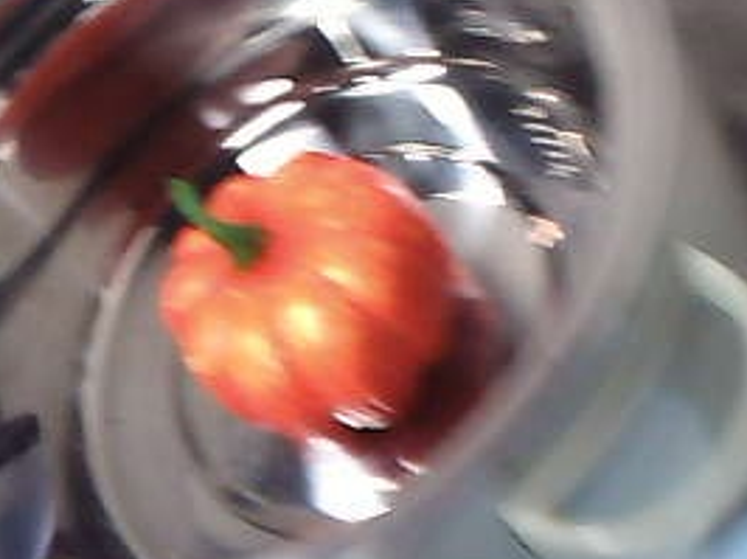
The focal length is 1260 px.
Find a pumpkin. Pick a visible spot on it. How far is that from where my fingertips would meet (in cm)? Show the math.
Where the fingertips would meet: pixel (462, 448), depth: about 13.4 cm
Pumpkin: pixel (307, 287), depth: about 33.3 cm
Forward = object depth - fingertip depth = 33.3 - 13.4 = 19.9 cm
Right of the fingertips: about -4.1 cm
Down from the fingertips: about -0.4 cm
Distance = sqrt(forward^2 + right^2 + down^2) = sqrt(19.9^2 + (-4.1)^2 + (-0.4)^2) = 20.3 cm
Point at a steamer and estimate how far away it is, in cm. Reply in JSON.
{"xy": [666, 464], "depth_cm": 28.2}
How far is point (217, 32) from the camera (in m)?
0.413
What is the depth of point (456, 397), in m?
0.374
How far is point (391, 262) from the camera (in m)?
0.337
